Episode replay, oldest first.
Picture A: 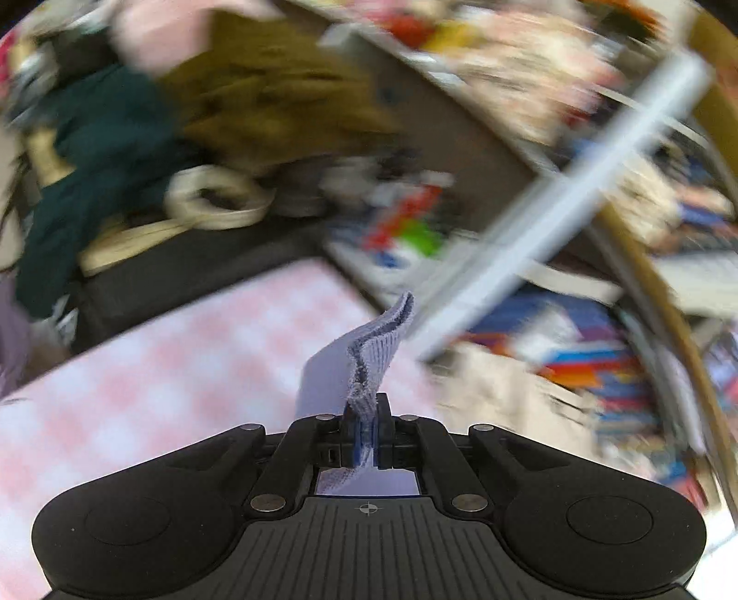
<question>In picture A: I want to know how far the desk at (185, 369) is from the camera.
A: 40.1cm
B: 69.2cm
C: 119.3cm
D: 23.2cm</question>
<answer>D</answer>
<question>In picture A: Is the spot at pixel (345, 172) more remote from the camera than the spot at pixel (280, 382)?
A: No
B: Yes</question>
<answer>B</answer>
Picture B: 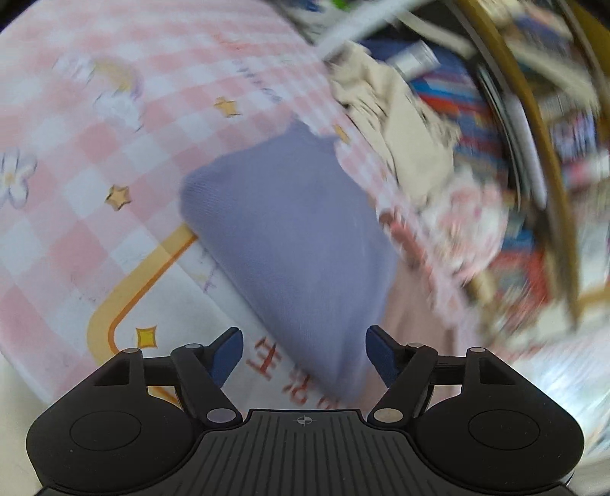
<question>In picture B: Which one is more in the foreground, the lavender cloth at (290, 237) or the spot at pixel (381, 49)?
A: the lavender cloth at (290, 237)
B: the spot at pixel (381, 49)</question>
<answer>A</answer>
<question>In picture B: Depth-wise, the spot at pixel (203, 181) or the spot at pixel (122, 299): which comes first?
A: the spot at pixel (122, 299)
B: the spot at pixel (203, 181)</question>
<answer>A</answer>
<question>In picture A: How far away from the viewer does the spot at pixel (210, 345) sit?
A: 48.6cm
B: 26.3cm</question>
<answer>B</answer>
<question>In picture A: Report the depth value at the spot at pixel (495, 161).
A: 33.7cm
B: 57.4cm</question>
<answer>B</answer>
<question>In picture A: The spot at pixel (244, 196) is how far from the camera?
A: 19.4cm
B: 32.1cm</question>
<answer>B</answer>
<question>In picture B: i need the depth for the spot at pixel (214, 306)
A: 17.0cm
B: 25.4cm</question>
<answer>A</answer>
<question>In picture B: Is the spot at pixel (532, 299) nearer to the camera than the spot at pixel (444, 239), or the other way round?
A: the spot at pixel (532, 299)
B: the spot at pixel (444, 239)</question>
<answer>B</answer>
